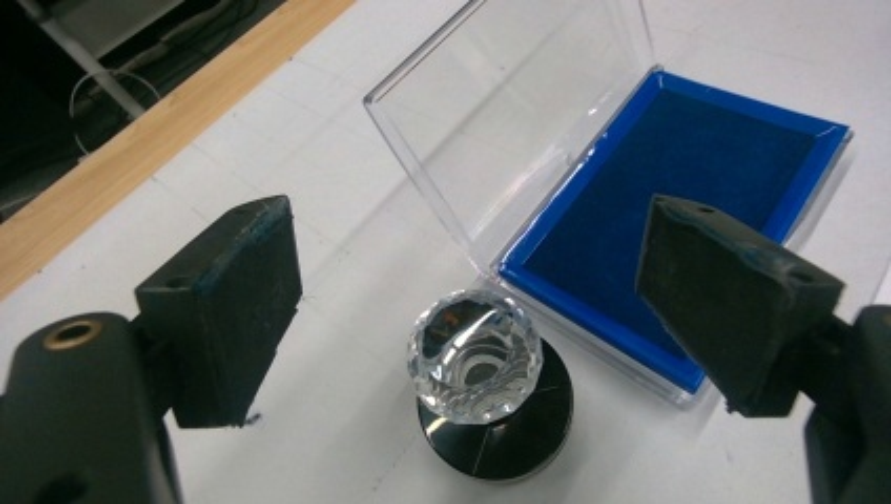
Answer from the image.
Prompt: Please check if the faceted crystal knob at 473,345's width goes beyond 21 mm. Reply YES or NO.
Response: YES

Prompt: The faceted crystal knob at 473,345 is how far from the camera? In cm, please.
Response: ~11.6 cm

